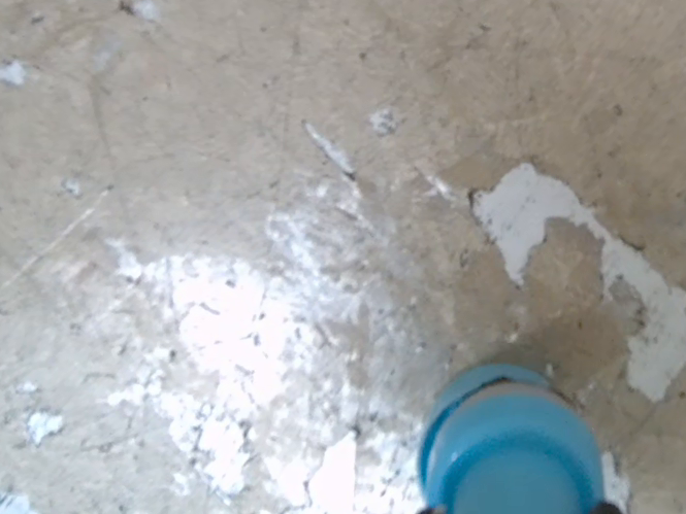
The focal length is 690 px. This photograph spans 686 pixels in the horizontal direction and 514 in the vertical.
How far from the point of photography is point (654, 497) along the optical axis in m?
0.120

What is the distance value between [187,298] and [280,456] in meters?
0.030

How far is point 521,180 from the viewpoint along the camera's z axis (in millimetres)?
109

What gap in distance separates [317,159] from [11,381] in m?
0.061

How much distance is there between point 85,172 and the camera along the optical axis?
0.398 ft

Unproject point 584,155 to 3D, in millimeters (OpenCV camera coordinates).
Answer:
(39, -15, 106)

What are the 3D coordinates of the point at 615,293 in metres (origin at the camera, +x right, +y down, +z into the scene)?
(0.046, 0.006, 0.111)

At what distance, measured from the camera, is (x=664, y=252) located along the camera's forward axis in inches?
4.26

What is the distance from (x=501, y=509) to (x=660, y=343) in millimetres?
43

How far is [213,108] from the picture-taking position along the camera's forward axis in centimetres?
11.5

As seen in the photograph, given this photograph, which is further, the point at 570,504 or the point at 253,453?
the point at 253,453

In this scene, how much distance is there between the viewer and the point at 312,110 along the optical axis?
0.112 metres

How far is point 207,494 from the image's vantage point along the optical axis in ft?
0.437

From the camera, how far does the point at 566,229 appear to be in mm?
110

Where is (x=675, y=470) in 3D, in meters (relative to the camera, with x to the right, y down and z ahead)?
(0.058, 0.035, 0.118)

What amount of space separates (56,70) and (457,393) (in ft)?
0.259

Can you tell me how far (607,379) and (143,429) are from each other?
0.078 meters

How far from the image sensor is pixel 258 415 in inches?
5.03

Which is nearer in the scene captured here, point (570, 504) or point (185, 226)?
point (570, 504)

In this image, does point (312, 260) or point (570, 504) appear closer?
point (570, 504)
